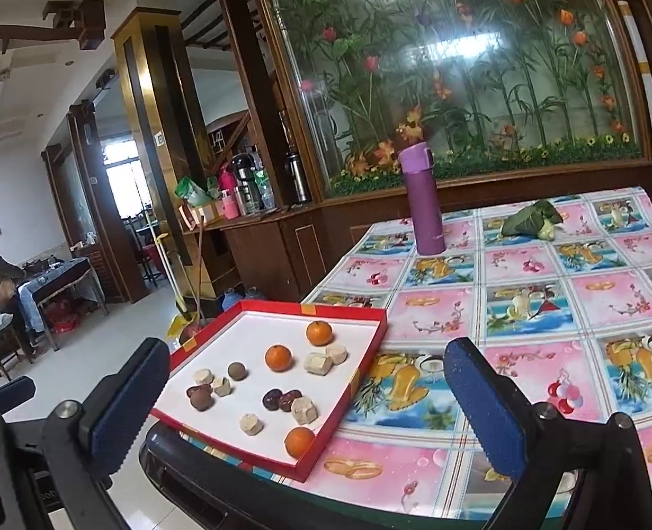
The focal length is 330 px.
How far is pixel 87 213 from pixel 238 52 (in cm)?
319.5

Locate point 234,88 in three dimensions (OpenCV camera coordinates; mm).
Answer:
(-1587, -3113, 4992)

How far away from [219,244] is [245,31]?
152.0cm

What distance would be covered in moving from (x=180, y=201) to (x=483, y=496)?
2289mm

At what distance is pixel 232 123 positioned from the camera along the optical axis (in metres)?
5.537

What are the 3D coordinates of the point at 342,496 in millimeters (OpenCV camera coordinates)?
(17, 192, 221)

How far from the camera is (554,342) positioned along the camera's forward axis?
0.310m

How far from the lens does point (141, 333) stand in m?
2.543

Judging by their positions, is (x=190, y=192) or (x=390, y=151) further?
(x=190, y=192)

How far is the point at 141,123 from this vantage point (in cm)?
202.2

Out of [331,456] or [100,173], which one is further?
[100,173]

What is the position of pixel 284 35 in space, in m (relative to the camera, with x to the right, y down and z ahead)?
(-0.215, -1.274, 1.484)

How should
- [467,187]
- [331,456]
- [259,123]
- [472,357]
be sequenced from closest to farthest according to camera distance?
1. [472,357]
2. [331,456]
3. [467,187]
4. [259,123]

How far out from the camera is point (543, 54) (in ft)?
3.355

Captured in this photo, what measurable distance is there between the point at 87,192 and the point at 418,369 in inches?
159.09

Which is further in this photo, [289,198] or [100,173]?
[100,173]

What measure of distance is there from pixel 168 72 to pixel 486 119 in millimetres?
2186

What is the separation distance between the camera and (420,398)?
31.1 cm

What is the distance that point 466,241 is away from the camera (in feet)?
2.194

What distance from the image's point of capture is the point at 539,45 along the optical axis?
1.011 metres

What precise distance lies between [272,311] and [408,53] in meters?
1.414

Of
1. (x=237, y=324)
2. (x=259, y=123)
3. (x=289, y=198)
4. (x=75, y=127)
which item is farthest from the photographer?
(x=75, y=127)

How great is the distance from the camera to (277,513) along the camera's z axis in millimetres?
209
